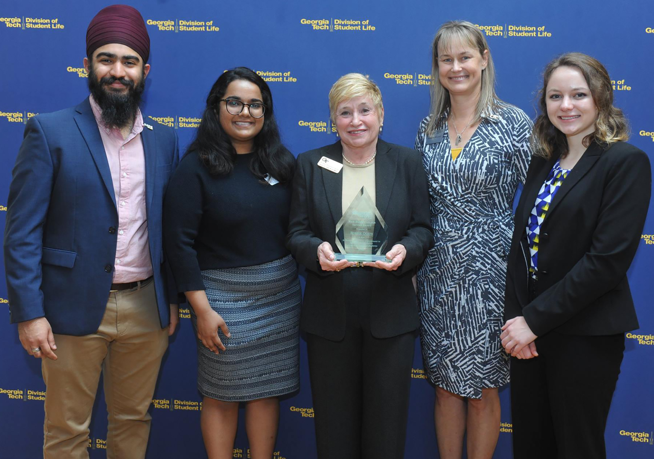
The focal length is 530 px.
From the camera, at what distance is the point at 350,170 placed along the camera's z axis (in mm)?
2273

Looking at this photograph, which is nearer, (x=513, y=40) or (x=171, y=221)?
(x=171, y=221)

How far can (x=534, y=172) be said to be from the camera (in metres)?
2.12

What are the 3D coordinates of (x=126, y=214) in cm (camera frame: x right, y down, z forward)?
(-86, -6, 226)

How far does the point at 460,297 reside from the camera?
2355 mm

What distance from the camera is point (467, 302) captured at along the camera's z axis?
2.34 meters

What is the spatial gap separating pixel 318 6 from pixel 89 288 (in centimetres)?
191

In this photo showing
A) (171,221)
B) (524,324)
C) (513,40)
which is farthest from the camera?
(513,40)

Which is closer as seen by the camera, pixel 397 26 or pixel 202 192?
pixel 202 192

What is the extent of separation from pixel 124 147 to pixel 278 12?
123cm

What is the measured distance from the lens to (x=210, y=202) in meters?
2.32

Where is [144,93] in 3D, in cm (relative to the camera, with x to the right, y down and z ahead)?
(-107, -80, 308)

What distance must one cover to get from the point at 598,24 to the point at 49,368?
3158 millimetres

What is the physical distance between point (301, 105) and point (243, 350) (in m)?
1.42

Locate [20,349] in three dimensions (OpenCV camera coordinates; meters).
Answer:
(-1.88, 0.73, 3.22)

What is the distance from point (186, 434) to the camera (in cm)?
322

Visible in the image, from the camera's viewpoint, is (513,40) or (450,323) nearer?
(450,323)

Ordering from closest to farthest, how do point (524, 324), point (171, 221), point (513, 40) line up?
1. point (524, 324)
2. point (171, 221)
3. point (513, 40)

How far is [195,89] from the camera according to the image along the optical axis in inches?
120

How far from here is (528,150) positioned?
233 cm

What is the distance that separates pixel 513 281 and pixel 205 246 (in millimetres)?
1339

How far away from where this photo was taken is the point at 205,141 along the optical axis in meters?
2.36

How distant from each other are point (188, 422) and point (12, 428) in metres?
1.10
